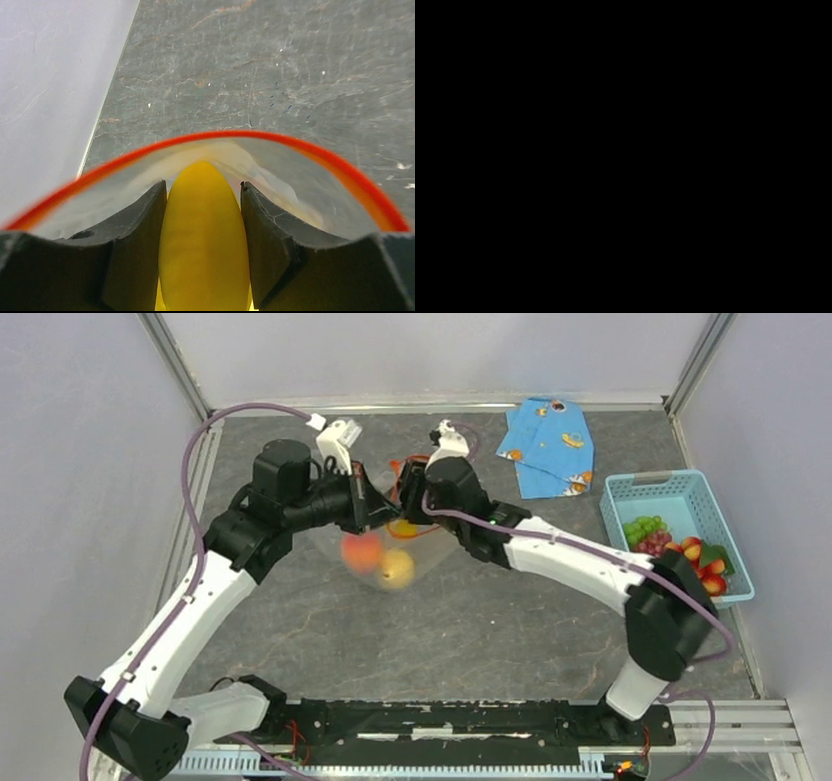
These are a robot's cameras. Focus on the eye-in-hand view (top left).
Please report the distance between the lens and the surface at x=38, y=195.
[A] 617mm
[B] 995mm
[A] 617mm

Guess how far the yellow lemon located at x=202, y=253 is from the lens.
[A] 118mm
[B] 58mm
[A] 118mm

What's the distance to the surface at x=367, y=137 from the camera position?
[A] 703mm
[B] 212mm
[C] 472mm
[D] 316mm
[D] 316mm

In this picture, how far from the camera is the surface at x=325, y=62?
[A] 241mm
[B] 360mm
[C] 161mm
[B] 360mm

